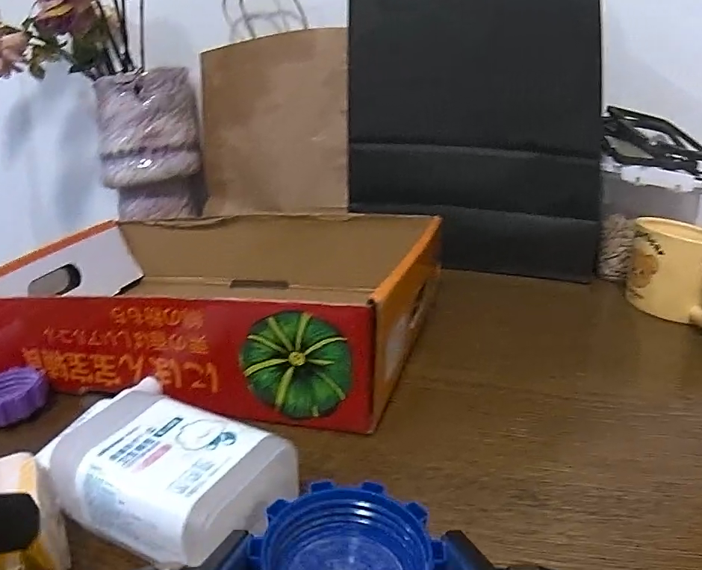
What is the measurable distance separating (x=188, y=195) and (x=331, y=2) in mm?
308

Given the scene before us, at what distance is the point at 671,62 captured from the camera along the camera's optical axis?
20.93 inches

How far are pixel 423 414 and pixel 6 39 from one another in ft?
2.13

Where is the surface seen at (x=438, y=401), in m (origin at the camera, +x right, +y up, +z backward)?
(0.049, -0.065, -0.306)

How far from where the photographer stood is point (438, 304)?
0.46 meters

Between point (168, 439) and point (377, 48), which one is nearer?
point (168, 439)

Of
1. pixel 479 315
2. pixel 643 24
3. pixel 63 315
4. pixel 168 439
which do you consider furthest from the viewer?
pixel 643 24

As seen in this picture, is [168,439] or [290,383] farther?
[290,383]

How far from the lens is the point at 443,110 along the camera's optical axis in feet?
1.74

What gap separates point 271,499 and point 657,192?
475mm

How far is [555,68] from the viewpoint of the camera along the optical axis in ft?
1.57

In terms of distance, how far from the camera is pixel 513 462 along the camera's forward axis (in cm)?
24.7

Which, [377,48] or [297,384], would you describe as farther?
[377,48]

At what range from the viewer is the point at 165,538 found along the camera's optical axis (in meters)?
0.16

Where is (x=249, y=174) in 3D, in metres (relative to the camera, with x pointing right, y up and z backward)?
(-0.120, 0.136, -0.658)

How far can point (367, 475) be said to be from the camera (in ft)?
0.80

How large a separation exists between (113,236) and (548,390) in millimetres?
430

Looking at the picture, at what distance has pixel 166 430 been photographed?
20.4 cm

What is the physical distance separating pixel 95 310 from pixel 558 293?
0.39m

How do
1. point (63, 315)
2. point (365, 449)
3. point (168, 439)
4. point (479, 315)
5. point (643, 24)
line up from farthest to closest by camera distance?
point (643, 24) → point (479, 315) → point (63, 315) → point (365, 449) → point (168, 439)

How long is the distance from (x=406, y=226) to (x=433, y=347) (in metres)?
0.12

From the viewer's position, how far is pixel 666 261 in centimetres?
42.2

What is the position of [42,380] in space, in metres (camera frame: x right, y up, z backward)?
(-0.192, -0.051, -0.305)
